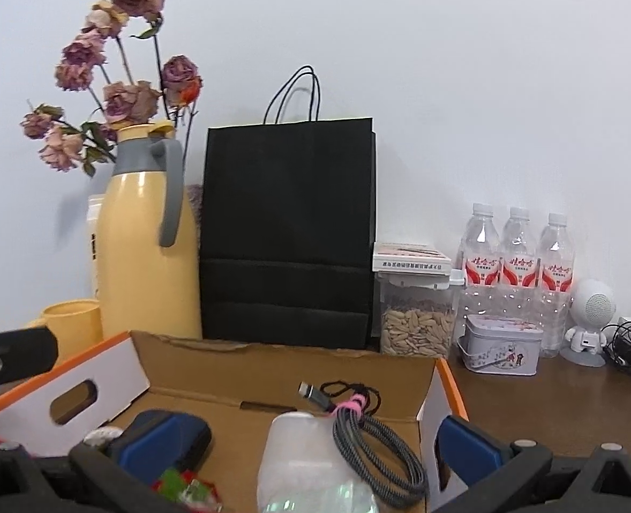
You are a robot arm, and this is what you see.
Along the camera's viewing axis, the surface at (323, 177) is 53.2cm out.
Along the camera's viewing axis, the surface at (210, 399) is 38.5cm out.
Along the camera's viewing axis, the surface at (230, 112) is 66.3cm out.
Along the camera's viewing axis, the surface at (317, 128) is 52.9cm out.
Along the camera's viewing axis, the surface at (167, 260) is 45.4cm out.
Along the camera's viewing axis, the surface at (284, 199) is 55.1cm out.
